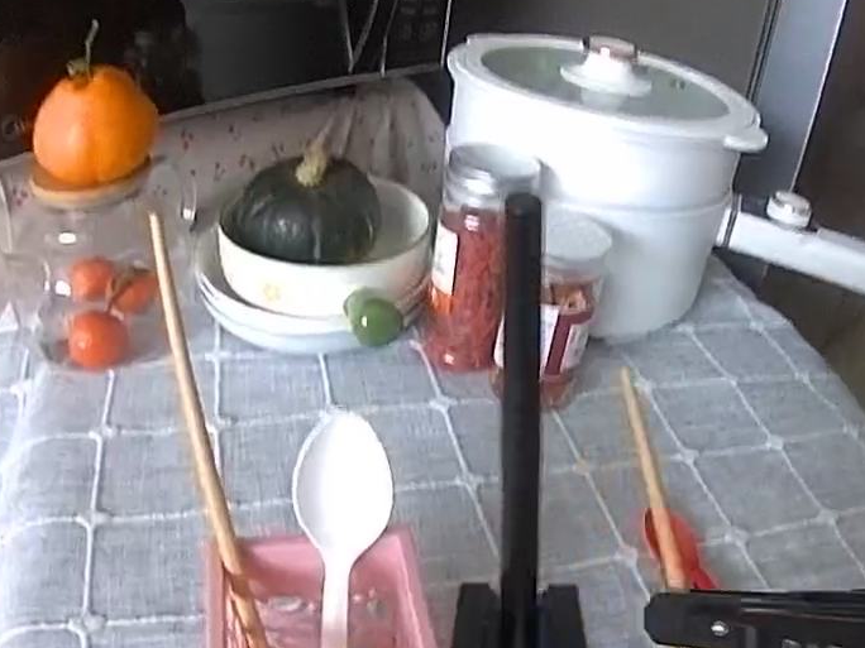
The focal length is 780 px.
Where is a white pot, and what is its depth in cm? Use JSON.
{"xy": [636, 140], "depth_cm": 46.3}
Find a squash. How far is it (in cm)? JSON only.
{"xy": [312, 209], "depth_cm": 47.8}
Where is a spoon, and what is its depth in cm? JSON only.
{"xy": [342, 488], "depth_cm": 26.7}
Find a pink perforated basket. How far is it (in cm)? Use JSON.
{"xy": [383, 590], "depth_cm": 29.2}
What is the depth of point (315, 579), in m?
0.280
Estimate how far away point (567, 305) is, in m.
0.457
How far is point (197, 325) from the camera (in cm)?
51.7
